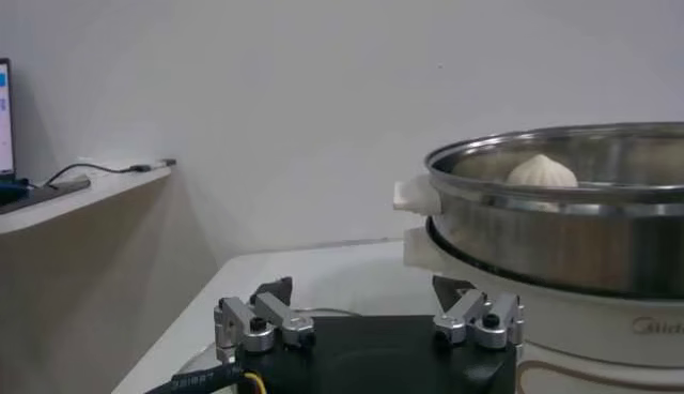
Between pixel (456, 26) and pixel (130, 377), the more distant from the lens is pixel (456, 26).
Of pixel (47, 136) and pixel (523, 214), nearest the camera position is pixel (523, 214).
Pixel (154, 210) lies at roughly 74.4 cm from the camera.
Along the camera's viewing axis, pixel (125, 176) is 61.1 cm out.
The segment joining pixel (125, 176) and pixel (456, 26) has a length of 63.1 cm.
Along the camera's viewing axis, pixel (565, 138) is 43.1 cm out.
